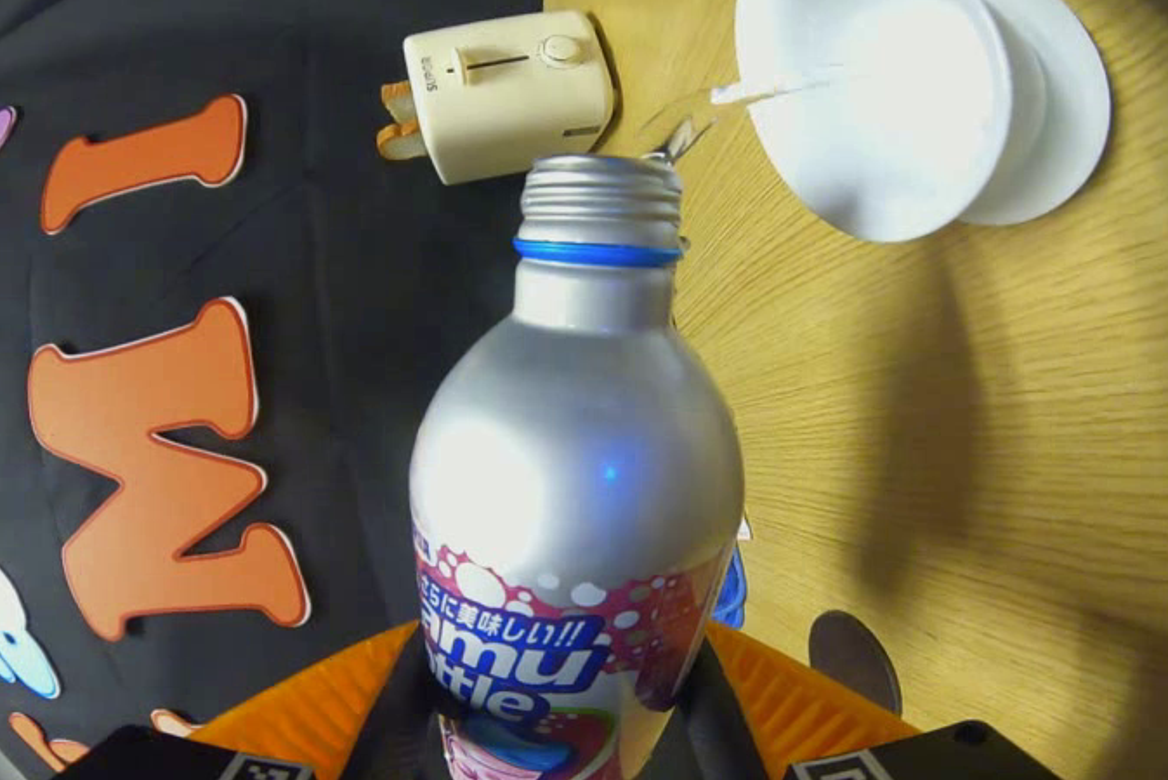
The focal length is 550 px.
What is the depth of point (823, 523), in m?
0.22
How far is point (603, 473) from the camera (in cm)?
8.0
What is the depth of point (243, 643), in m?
0.47
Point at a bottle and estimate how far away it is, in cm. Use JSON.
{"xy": [578, 469], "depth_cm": 8.0}
